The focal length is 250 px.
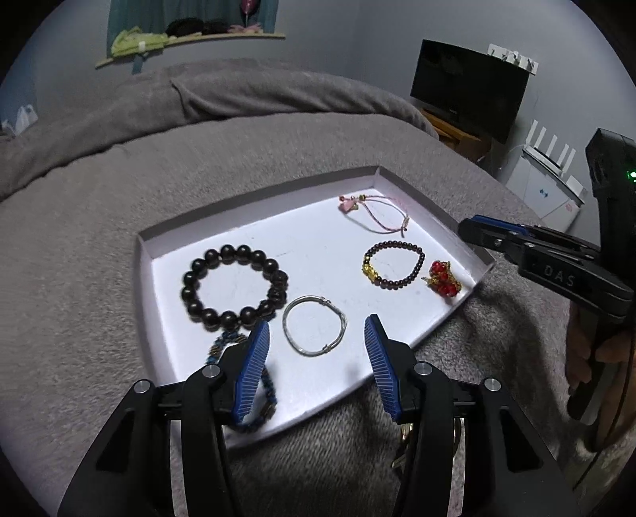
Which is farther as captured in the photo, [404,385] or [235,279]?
[235,279]

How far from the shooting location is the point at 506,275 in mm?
233

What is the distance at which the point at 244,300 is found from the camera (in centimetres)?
18.6

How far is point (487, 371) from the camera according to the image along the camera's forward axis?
15.7 cm

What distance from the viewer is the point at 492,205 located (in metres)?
0.35

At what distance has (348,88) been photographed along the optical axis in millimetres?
577

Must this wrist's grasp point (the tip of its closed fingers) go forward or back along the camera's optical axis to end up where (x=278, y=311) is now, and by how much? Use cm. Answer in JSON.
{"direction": "forward", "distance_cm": 5.3}

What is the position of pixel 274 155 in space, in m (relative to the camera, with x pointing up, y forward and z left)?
(0.174, 0.366, 0.070)

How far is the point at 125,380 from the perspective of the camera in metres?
0.12

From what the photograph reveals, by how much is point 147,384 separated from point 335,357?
0.13 metres

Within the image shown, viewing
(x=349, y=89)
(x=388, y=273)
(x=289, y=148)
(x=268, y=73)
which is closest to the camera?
(x=388, y=273)

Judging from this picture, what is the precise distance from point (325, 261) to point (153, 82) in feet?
3.20

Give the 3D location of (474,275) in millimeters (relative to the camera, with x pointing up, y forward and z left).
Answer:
(-13, 225, -169)

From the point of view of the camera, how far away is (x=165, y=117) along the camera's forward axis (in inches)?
17.01

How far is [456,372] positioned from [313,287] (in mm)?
138

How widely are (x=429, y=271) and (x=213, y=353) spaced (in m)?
0.20

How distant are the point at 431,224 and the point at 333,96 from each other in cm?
52.9

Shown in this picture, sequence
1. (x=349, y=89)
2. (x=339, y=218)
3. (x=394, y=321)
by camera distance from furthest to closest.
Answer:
(x=349, y=89), (x=339, y=218), (x=394, y=321)

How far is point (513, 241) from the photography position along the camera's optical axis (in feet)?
0.40

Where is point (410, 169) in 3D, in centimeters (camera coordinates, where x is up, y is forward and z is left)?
(16.5, 39.1, -16.3)

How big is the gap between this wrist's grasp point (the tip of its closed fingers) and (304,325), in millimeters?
50

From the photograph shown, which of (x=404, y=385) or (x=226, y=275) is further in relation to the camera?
(x=226, y=275)

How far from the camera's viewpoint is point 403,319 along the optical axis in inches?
7.42

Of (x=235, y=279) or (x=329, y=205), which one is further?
(x=329, y=205)

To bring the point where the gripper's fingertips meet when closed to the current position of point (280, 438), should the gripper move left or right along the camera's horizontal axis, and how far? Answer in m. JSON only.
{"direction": "left", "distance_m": 0.022}

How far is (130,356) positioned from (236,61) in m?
1.24

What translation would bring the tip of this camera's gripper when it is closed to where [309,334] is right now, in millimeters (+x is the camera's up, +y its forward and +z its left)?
(-17, 43, 6)
